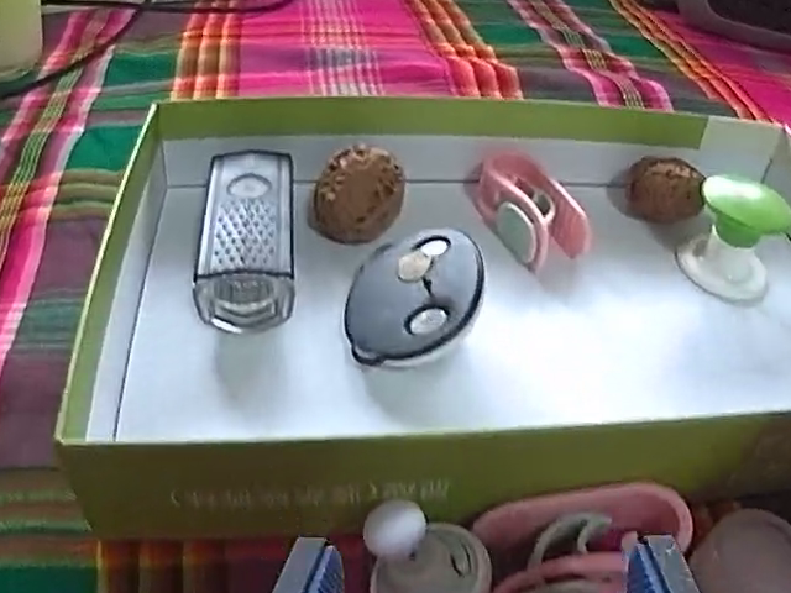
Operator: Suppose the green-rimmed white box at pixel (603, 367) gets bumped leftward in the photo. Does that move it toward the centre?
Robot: yes
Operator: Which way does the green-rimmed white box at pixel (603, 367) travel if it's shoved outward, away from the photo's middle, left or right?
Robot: right
